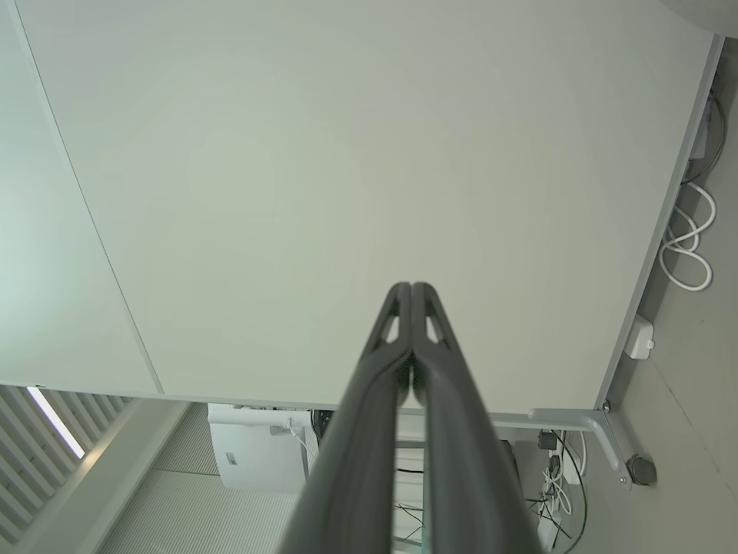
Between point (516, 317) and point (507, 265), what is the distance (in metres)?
0.137

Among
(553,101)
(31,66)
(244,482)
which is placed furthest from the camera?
(244,482)

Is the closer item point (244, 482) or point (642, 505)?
point (642, 505)

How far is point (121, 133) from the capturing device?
0.737m

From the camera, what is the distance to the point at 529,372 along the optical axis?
0.902 m

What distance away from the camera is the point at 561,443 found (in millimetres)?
1333

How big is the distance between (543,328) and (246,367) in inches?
29.25

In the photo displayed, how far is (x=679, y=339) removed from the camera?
2.313 feet

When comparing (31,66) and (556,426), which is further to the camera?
(556,426)

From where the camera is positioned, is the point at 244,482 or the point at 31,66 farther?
the point at 244,482

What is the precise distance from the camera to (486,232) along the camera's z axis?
2.412 feet

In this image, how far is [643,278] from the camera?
0.728 m

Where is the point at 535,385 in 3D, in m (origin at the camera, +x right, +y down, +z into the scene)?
(0.422, 0.277, 0.924)

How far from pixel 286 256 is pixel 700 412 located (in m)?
0.878

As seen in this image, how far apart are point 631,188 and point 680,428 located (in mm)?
502

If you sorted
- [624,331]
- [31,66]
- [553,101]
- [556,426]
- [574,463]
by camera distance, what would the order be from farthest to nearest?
[574,463], [556,426], [624,331], [31,66], [553,101]

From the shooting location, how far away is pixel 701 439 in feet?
2.067

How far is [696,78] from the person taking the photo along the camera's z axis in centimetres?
54.4

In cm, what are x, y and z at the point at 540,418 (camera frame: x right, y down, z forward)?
(45.2, 37.8, 95.5)

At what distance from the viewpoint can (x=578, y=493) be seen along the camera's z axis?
1183 mm

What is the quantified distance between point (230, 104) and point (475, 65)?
42.3 cm

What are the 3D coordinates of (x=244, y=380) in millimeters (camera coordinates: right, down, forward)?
(-325, 273, 1039)

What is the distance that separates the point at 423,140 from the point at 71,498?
307.9cm
